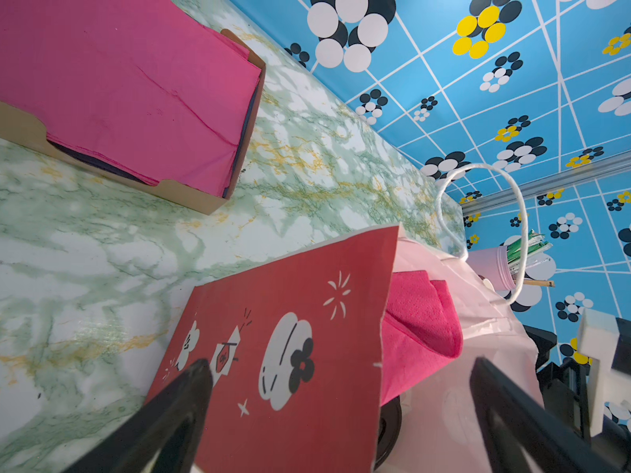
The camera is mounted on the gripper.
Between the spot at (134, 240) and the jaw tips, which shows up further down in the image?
the jaw tips

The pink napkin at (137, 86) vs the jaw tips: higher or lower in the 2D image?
higher

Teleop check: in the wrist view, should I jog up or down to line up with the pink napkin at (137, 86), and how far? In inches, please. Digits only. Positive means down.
-3.2

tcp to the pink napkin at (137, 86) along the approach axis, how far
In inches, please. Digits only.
9.0

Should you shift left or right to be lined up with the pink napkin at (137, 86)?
left

